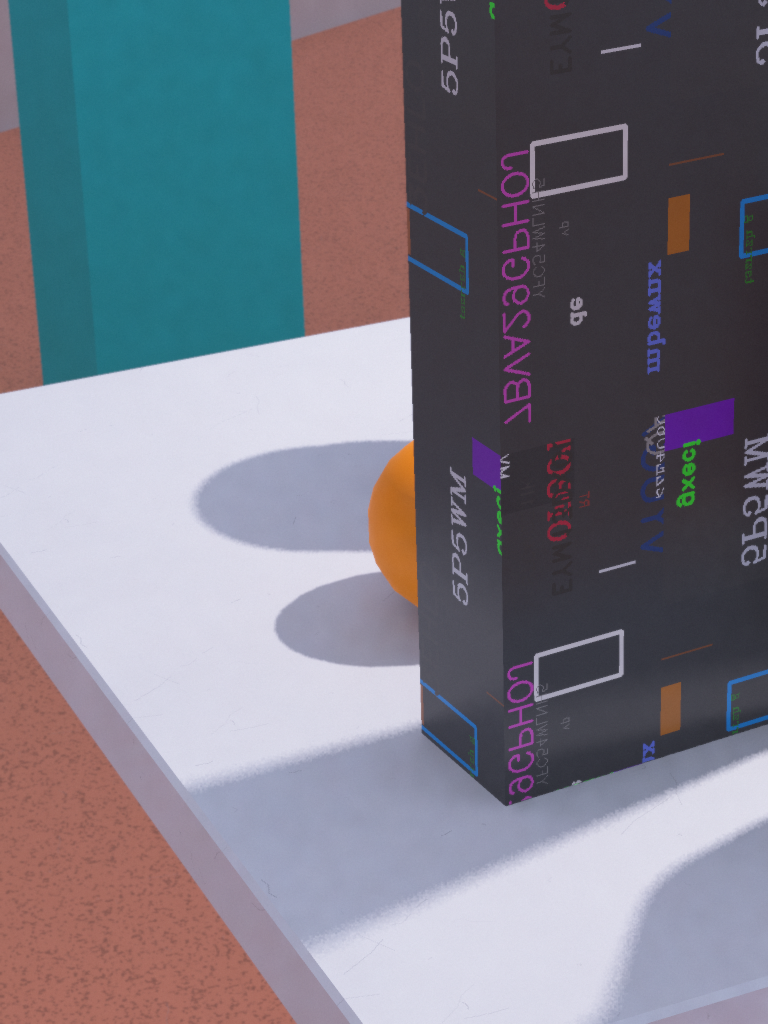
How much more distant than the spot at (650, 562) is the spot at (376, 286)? That's about 315.6 centimetres.
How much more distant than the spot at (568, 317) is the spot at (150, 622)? That's about 17.3 centimetres.
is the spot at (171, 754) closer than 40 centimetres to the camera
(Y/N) N.
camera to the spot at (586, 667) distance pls The spot at (586, 667) sits about 78.9 centimetres away.
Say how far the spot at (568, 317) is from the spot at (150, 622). Estimated: 23.6 centimetres.
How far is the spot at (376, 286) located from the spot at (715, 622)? About 315.8 centimetres, straight-line.
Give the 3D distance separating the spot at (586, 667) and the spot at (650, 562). That's roughly 3.7 centimetres.
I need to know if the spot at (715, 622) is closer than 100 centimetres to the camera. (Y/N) Y.
